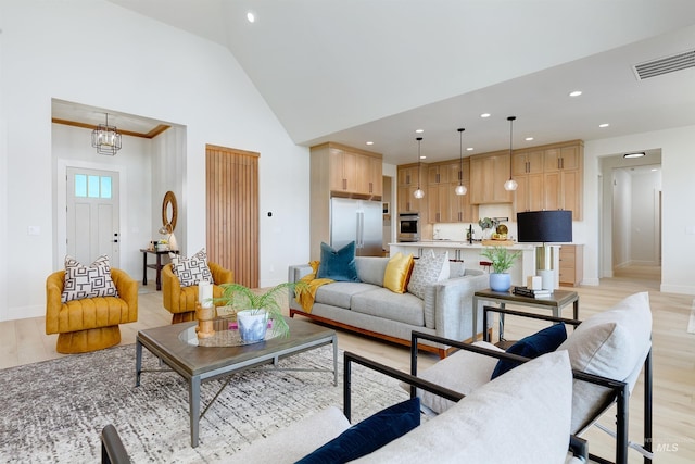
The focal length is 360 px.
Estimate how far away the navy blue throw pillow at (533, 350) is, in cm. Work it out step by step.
Edges: (495, 365), (567, 332)
Real size ≈ 32.8 cm
Size in the image = √((567 - 495)² + (365 - 332)²) = 79 px
Distance = focal length × real size / size in the image = 360 × 32.8 / 79 = 149.5 cm
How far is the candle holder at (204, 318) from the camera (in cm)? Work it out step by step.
Edges: (204, 303), (204, 338)
Real size ≈ 22.6 cm
Size in the image = 338 - 303 = 35 px
Distance = focal length × real size / size in the image = 360 × 22.6 / 35 = 232.5 cm
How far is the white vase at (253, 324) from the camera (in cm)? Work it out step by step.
Edges: (253, 309), (253, 343)
Real size ≈ 21.1 cm
Size in the image = 343 - 309 = 34 px
Distance = focal length × real size / size in the image = 360 × 21.1 / 34 = 223.4 cm
